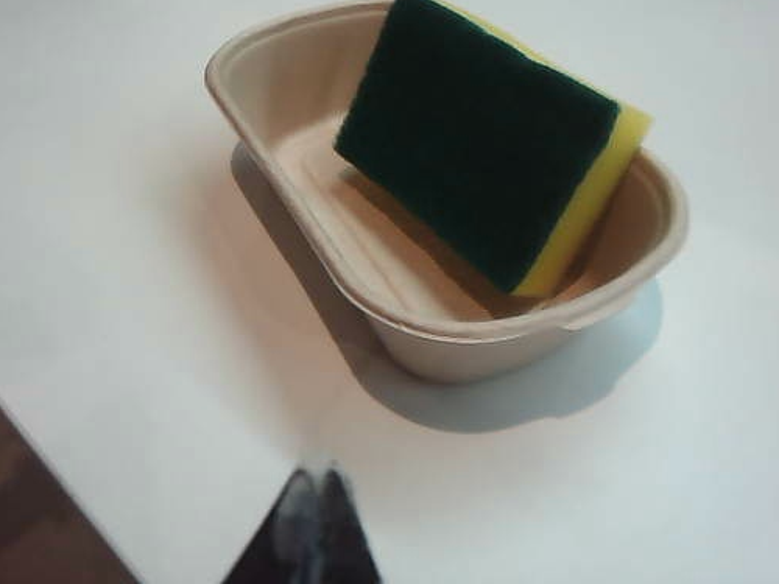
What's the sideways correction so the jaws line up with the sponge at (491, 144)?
right: 4.4 cm
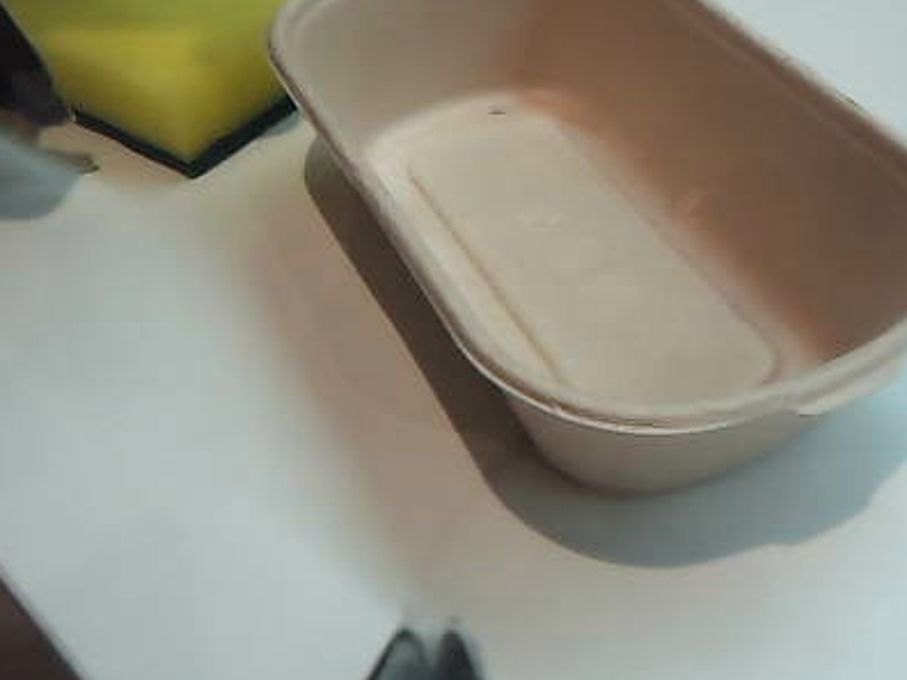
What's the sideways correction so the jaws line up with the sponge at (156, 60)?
left: 10.1 cm
